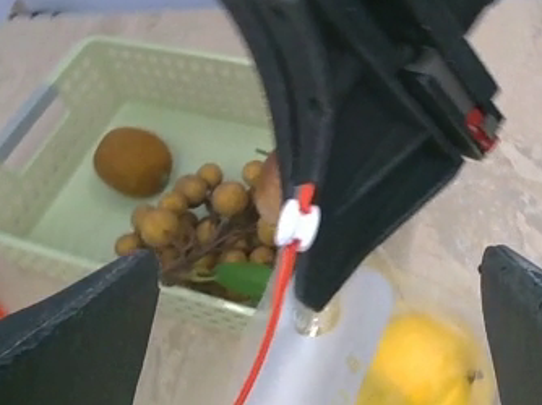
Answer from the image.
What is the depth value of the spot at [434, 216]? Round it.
about 50cm
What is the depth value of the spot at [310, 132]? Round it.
about 21cm
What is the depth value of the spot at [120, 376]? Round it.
about 13cm
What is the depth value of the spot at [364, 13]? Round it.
about 19cm
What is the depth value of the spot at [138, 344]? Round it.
about 14cm
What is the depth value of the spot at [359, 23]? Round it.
about 19cm
